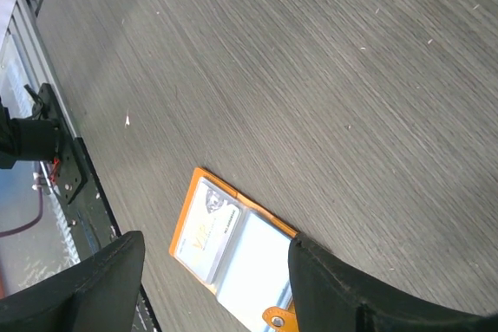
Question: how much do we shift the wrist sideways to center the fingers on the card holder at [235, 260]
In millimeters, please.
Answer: 16 mm to the right

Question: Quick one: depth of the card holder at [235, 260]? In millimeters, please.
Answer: ~333 mm

